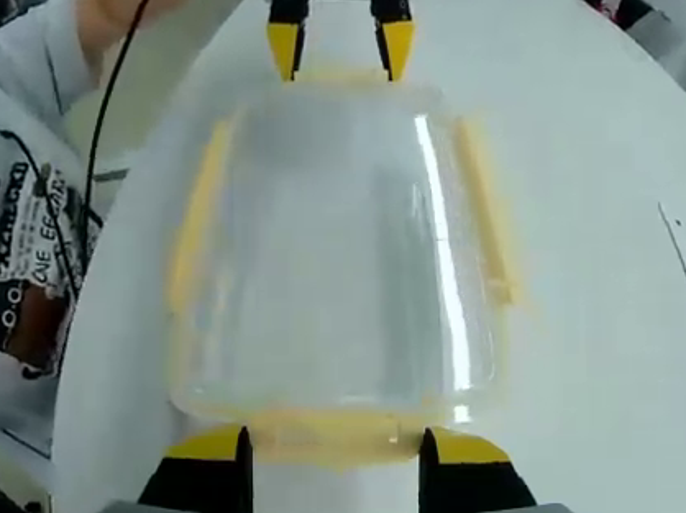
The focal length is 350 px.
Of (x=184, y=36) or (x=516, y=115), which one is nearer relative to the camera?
(x=516, y=115)

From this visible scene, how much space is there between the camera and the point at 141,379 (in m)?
0.18

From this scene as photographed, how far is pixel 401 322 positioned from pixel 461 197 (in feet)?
0.38

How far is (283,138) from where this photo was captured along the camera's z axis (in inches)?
11.42

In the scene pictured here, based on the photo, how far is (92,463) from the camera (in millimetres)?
151

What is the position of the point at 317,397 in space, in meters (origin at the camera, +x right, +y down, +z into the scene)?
(-0.014, 0.079, 0.182)

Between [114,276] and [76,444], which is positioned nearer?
[76,444]

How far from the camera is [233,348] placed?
0.643ft

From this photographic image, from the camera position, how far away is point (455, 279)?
8.72 inches

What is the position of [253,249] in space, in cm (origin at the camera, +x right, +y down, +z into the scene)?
(-6.1, -0.5, 23.1)

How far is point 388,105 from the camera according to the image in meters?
0.32

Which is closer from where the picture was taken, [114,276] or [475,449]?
[475,449]

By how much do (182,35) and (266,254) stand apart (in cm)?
223.4

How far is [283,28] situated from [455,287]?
20.4cm

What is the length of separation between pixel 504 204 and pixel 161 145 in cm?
31.7

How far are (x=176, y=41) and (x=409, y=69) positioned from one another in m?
2.01

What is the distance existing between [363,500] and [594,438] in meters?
0.16

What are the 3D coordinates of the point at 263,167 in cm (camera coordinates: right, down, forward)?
(-6.4, -7.3, 27.1)

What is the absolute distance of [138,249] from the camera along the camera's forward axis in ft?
0.77

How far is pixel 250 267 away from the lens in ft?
0.74

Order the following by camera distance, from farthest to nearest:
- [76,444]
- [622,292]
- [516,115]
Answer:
[516,115]
[622,292]
[76,444]

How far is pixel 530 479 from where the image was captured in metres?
0.15

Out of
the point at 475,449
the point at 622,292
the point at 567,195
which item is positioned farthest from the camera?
the point at 567,195
